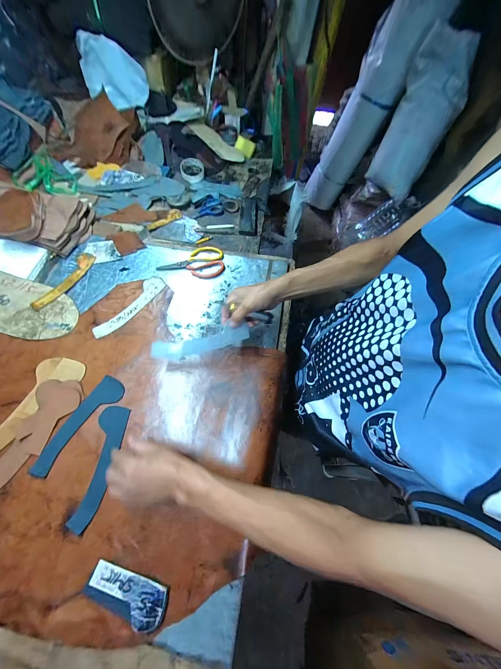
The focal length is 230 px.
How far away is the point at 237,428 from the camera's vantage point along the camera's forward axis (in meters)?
0.466

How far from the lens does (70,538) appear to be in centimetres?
39.0

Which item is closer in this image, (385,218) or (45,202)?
(45,202)

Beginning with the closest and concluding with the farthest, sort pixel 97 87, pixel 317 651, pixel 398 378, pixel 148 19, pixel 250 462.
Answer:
pixel 398 378, pixel 250 462, pixel 148 19, pixel 97 87, pixel 317 651

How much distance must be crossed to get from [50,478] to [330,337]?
576 millimetres

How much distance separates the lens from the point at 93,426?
1.511ft

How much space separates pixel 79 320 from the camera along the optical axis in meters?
0.559

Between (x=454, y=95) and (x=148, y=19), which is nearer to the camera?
(x=148, y=19)

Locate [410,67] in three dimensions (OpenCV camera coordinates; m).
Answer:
(0.871, -1.447, 1.244)

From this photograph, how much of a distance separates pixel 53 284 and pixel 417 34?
1.940m

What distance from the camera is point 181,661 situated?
33.7 centimetres

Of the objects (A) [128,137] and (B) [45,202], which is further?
(A) [128,137]

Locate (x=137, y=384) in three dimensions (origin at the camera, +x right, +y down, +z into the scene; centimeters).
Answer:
(-24.6, 11.0, 50.0)

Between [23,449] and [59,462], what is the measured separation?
0.075m

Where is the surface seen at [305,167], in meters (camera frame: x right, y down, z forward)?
(0.485, -1.458, 2.003)

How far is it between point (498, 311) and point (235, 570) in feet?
1.642

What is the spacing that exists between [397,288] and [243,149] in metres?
0.938

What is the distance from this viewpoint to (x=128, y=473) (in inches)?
13.67

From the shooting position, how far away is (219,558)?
0.381m

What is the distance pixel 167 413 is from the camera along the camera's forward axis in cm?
47.8

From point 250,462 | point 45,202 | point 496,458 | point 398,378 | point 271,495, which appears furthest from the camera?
point 45,202

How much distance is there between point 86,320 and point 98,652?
578mm

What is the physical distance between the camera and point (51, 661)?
33.5 centimetres
